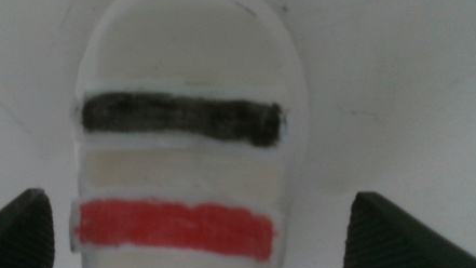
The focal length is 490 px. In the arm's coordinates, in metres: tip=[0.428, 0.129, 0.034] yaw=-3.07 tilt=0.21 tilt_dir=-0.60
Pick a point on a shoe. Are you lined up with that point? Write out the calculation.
Shoe: at (178, 156)
Where the gripper would land: (200, 225)
Offset right in the image ≈ -0.003 m
Offset up in the image ≈ 0.021 m
Image right, in the arm's axes = (cos(yaw), sin(yaw)) = (cos(-3.07), sin(-3.07)) = (-0.997, -0.072)
Image up, in the arm's axes = (-sin(yaw), cos(yaw)) = (0.072, -0.997)
Move = offset right × image right + offset up × image up = -0.003 × (-0.997, -0.072) + 0.021 × (0.072, -0.997) = (0.005, -0.021) m
New position = tip + move = (0.428, 0.129) + (0.005, -0.021) = (0.433, 0.108) m
Length of the move = √(0.005² + (-0.021)²) = 0.022 m
Lined up (within 0.02 m)? 0.022 ≥ 0.02, so no
